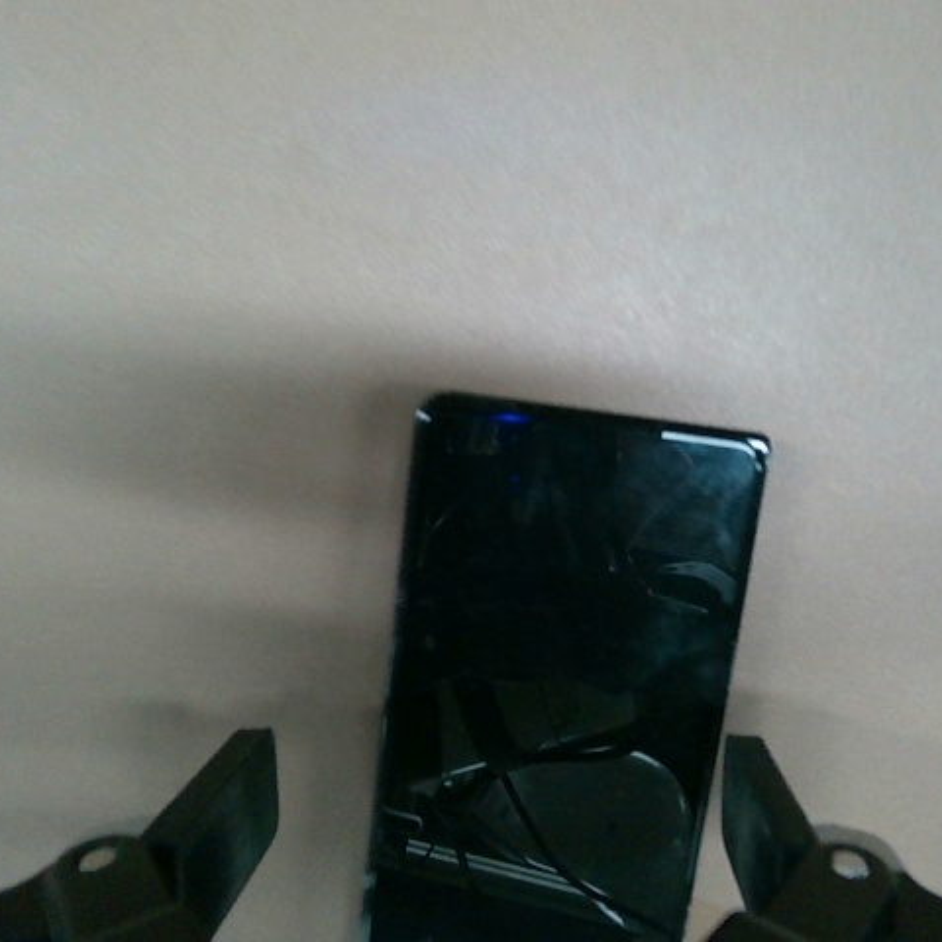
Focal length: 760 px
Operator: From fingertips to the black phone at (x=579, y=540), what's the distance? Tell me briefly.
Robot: The gap between the jaw tips and the black phone at (x=579, y=540) is about 0.051 meters.
